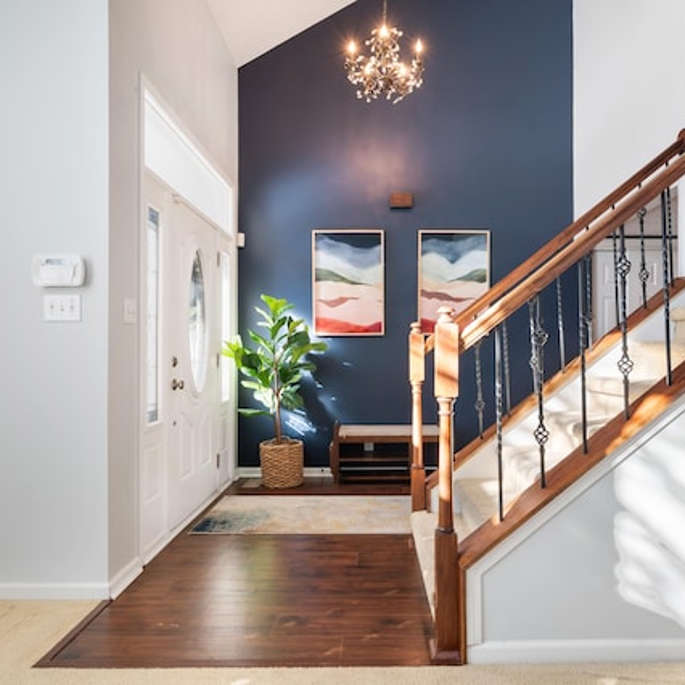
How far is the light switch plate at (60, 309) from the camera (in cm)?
248.4
